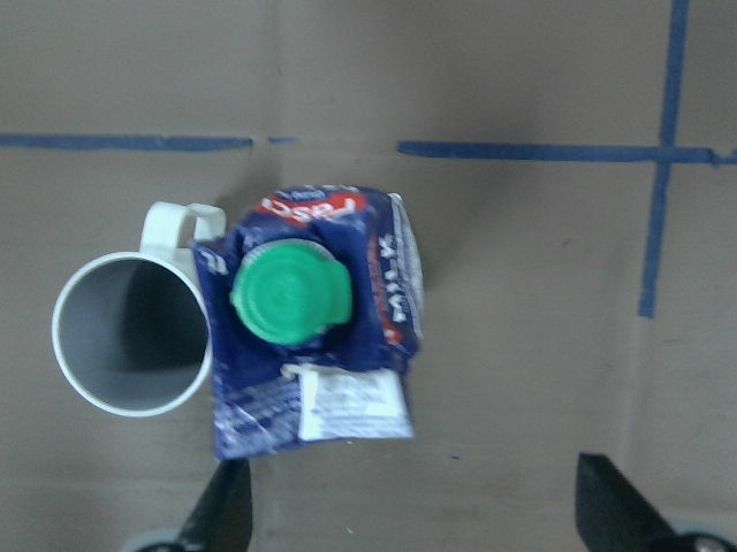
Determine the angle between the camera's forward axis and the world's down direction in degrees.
8
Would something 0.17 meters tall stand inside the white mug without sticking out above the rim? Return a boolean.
false
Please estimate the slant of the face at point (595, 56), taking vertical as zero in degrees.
90
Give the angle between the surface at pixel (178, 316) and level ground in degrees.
24
